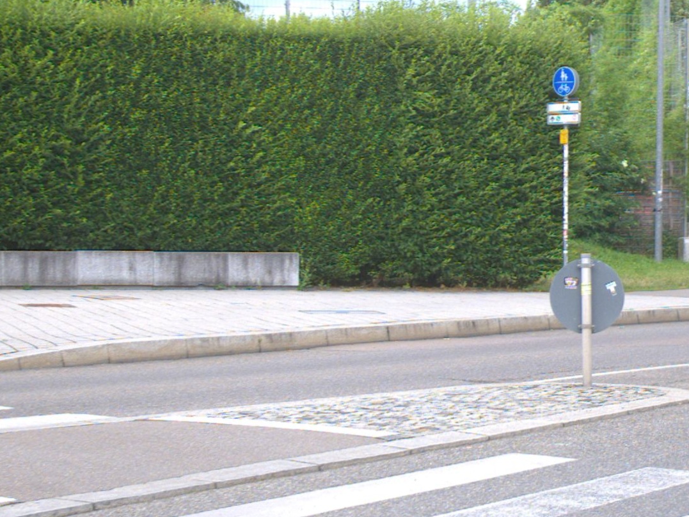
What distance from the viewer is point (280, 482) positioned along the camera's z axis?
11856 millimetres

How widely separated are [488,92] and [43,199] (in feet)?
21.6

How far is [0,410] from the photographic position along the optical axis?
15589 mm

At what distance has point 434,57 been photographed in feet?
102

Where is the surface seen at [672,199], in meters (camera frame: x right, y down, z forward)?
(7.96, -1.43, 53.01)

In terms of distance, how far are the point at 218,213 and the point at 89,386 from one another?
499 inches

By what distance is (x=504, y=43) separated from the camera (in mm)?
31508

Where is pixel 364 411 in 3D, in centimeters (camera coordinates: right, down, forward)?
(15, 106, 1538)

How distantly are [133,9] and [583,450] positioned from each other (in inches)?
682

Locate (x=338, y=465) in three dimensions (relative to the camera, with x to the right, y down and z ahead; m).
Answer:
(-0.04, 1.16, 12.40)

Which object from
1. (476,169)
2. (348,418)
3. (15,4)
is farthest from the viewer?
(476,169)

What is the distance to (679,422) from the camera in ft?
50.5

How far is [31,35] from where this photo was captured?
1149 inches

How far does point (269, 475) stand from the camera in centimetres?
1196

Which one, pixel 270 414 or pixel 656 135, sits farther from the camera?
pixel 656 135

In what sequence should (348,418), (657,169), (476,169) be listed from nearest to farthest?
(348,418) → (476,169) → (657,169)

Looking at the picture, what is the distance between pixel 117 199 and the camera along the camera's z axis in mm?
29609

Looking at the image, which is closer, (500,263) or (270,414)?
(270,414)

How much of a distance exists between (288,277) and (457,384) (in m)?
12.3

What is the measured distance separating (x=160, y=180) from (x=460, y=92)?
4.54 metres

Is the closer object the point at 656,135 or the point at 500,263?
the point at 500,263

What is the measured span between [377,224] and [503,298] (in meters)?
2.68

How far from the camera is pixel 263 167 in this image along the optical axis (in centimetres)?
3018
